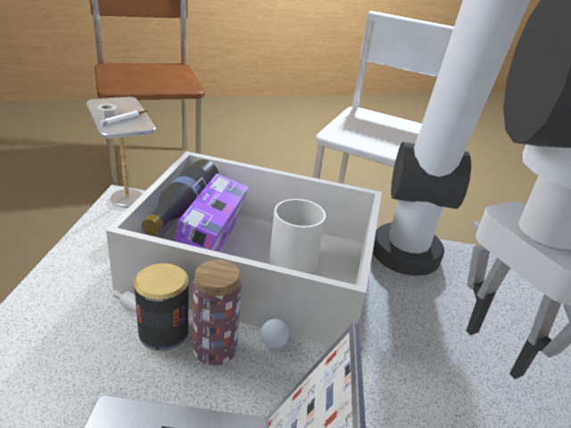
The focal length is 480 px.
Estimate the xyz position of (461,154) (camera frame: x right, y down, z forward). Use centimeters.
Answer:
(29.1, -9.8, 79.6)

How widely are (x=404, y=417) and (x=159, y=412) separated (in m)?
0.32

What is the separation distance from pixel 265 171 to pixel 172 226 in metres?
0.21

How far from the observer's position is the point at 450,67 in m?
0.69

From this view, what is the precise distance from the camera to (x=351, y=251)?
0.95 metres

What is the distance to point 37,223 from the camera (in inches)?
75.93

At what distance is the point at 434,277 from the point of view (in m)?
0.91

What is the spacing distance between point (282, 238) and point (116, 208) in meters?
0.39

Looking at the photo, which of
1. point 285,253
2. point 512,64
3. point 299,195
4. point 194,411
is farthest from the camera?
point 299,195

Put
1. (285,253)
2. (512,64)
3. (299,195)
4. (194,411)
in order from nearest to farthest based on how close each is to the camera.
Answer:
(512,64) → (194,411) → (285,253) → (299,195)

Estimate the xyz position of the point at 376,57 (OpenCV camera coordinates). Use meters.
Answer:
(0.366, -0.633, 1.950)

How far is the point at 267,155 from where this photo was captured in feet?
8.69

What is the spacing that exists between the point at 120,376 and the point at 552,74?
2.020 feet

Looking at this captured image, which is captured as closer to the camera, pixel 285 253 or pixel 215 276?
pixel 215 276

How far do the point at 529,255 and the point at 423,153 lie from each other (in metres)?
0.45

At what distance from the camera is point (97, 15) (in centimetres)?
211.1

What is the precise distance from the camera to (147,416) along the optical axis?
1.975 ft

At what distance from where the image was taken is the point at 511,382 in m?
0.72

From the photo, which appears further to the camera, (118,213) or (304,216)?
(118,213)

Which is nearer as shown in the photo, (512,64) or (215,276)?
(512,64)

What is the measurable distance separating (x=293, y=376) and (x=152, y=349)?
0.21m

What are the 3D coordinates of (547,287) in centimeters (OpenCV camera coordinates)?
(20.0, 5.6, 36.8)

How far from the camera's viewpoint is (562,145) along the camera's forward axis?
32.1cm
